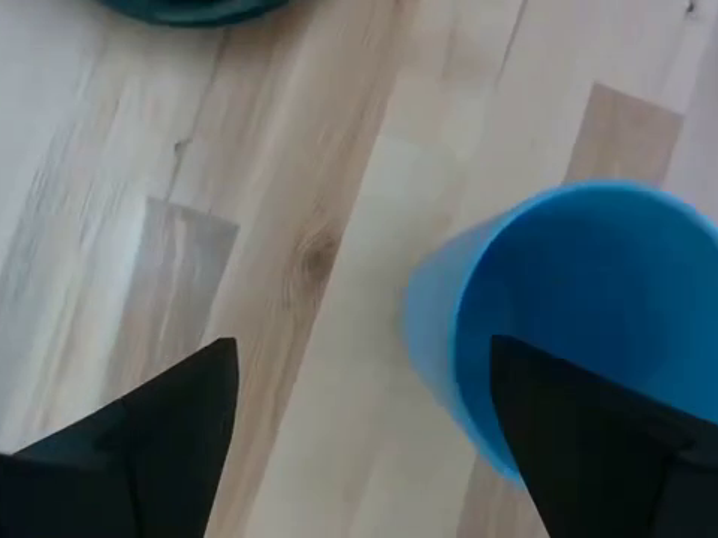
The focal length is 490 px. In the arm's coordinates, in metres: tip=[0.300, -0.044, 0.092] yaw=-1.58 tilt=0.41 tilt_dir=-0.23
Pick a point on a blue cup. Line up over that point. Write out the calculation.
Blue cup: at (597, 274)
Going straight down, the gripper lands at: (319, 329)
Error right in the image ≈ 0.086 m
Error up in the image ≈ 0.021 m
Image right, in the arm's axes = (cos(yaw), sin(yaw)) = (cos(-1.58), sin(-1.58)) = (-0.009, -1.000)
Image up, in the arm's axes = (-sin(yaw), cos(yaw)) = (1.000, -0.009)
Move = error right * image right + error up * image up = 0.086 * (-0.009, -1.000) + 0.021 * (1.000, -0.009) = (0.020, -0.086) m
Target = tip + move = (0.300, -0.044) + (0.020, -0.086) = (0.320, -0.130) m
Length of the move = sqrt(0.020^2 + (-0.086)^2) = 0.088 m
Lined up before moving (within 0.02 m)? 0.088 >= 0.02, so no
